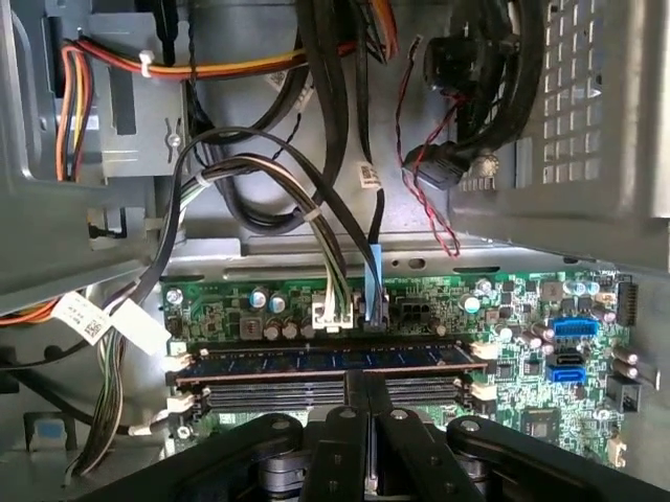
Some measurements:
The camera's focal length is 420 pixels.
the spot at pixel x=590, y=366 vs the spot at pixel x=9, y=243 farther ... the spot at pixel x=590, y=366
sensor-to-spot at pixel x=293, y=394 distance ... 19.8 cm
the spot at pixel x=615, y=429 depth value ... 22.3 cm
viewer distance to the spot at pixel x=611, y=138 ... 9.1 cm
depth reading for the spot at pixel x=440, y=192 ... 21.5 cm
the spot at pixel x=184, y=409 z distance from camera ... 19.8 cm
